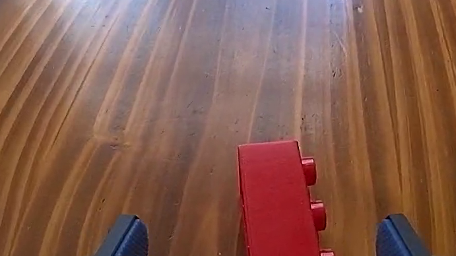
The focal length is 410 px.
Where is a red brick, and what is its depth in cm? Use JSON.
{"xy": [290, 249], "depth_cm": 10.9}
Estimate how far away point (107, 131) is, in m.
0.165
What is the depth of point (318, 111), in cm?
17.3
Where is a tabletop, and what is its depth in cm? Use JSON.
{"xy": [200, 4], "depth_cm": 22.3}
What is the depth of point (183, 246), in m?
0.134
